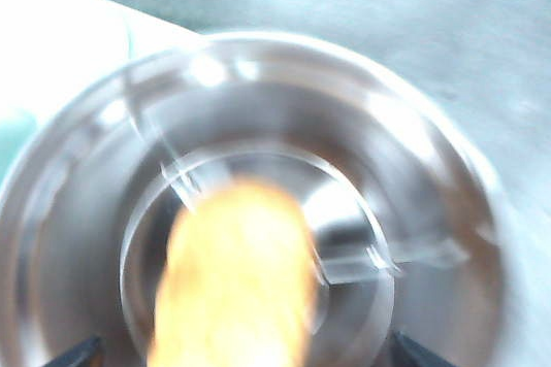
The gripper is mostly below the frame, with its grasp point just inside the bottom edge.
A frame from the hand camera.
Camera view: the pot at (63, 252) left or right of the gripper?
Looks like left.
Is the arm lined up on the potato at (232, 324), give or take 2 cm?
yep
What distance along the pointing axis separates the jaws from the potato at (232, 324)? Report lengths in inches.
The potato at (232, 324) is 0.9 in ahead.
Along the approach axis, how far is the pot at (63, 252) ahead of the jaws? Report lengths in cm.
Roughly 4.8 cm.
